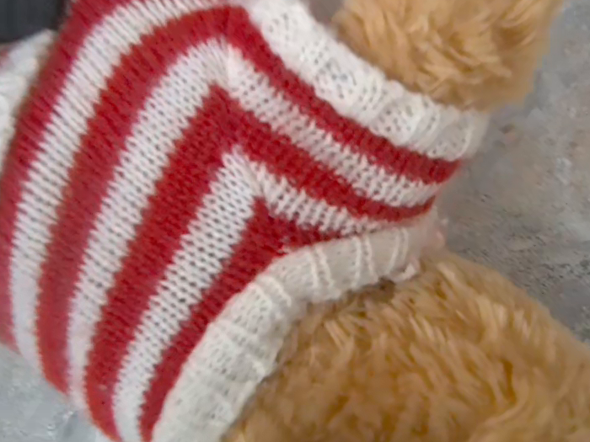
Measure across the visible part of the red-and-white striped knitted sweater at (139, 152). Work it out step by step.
True size ≈ 9.0 cm
Edge pixels: (6, 52), (333, 298)
Size in pixels = √((333 - 6)² + (298 - 52)²) = 409 px
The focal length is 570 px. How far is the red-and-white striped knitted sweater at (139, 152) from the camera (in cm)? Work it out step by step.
Distance = focal length · true size / size in pixels = 570 · 9.0 / 409 = 12.5 cm
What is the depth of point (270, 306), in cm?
11.7
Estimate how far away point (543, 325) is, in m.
0.13
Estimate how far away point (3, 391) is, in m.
0.24
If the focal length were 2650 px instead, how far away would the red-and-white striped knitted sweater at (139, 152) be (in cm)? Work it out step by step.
Distance = focal length · true size / size in pixels = 2650 · 9.0 / 409 = 58.3 cm
